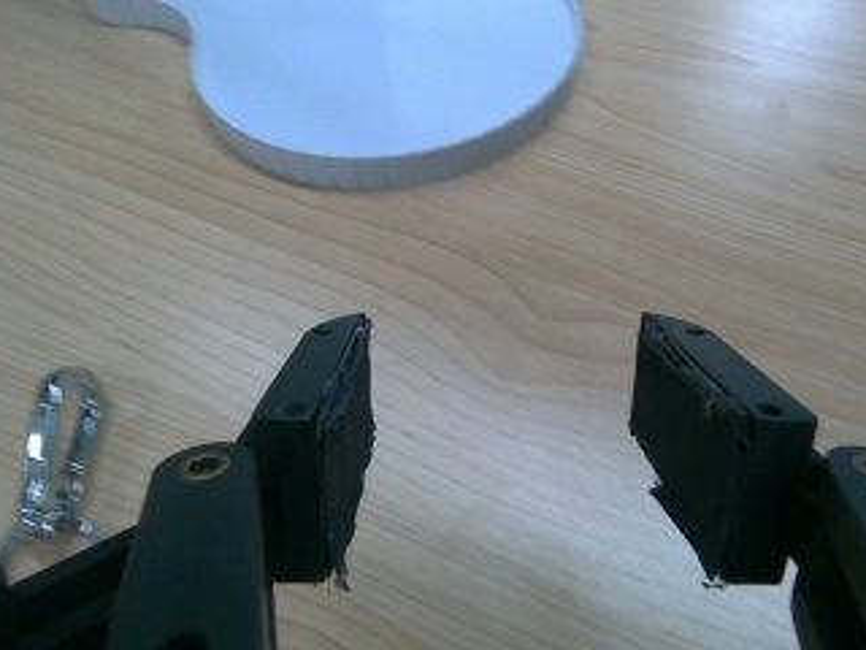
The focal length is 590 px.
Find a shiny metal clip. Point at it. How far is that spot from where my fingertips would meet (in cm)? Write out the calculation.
Where the fingertips would meet: at (500, 358), depth ~ 11.2 cm
Shiny metal clip: at (50, 515), depth ~ 15.4 cm
Forward = object depth - fingertip depth = 15.4 - 11.2 = 4.2 cm
Right of the fingertips ~ -11.6 cm
Down from the fingertips ~ 4.4 cm
Straight-line distance = sqrt(forward**2 + right**2 + down**2) = sqrt(4.2**2 + (-11.6)**2 + 4.4**2) = 13.1 cm
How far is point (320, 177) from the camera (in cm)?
22.1
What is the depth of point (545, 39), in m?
0.248
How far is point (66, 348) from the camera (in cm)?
19.2
